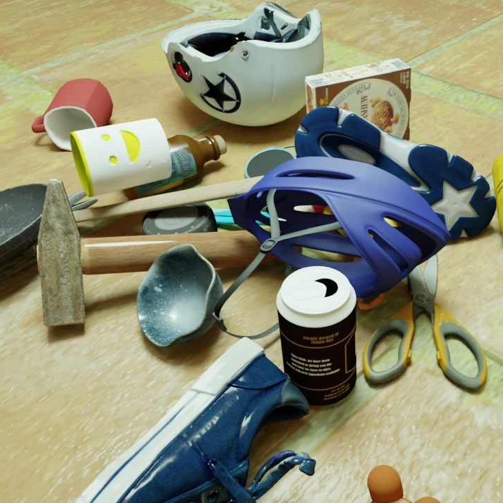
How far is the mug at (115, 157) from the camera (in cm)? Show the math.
Edges: (76, 166), (169, 144)
True size ≈ 12.2 cm
Size in pixels = √((169 − 76)² + (166 − 144)²) = 96 px
Focal length ≈ 640 px
Depth = focal length × true size ÷ size in pixels = 640 × 12.2 ÷ 96 = 81.3 cm
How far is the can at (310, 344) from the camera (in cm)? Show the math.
Edges: (316, 266), (316, 405)
True size ≈ 13.2 cm
Size in pixels = 405 − 266 = 139 px
Depth = focal length × true size ÷ size in pixels = 640 × 13.2 ÷ 139 = 60.8 cm
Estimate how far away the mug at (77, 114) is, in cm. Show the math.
Edges: (101, 83), (53, 143)
True size ≈ 12.4 cm
Size in pixels = √((101 − 53)² + (143 − 83)²) = 77 px
Depth = focal length × true size ÷ size in pixels = 640 × 12.4 ÷ 77 = 103.1 cm
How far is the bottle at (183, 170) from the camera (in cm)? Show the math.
Edges: (130, 199), (208, 136)
True size ≈ 14.5 cm
Size in pixels = √((208 − 130)² + (199 − 136)²) = 100 px
Depth = focal length × true size ÷ size in pixels = 640 × 14.5 ÷ 100 = 92.8 cm
